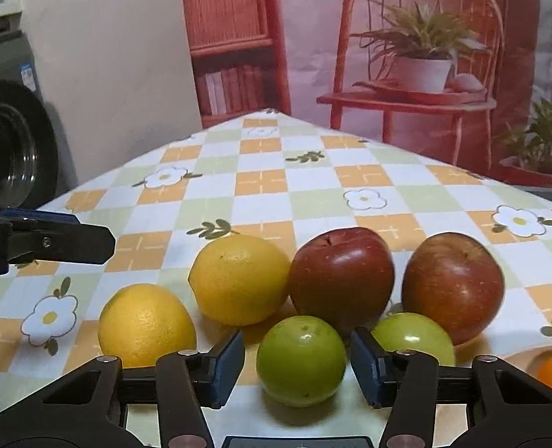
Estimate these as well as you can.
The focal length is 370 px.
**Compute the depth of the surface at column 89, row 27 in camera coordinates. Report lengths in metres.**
Depth: 0.974 metres.

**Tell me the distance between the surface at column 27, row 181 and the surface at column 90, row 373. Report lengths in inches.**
Looks like 48.4 inches.

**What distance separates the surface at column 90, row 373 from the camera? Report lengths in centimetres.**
That's 7.7 centimetres.

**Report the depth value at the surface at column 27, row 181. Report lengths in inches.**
I'd estimate 39.9 inches.

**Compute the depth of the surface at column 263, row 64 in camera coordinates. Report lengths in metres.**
About 0.777 metres from the camera.

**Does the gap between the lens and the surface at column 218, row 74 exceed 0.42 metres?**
yes

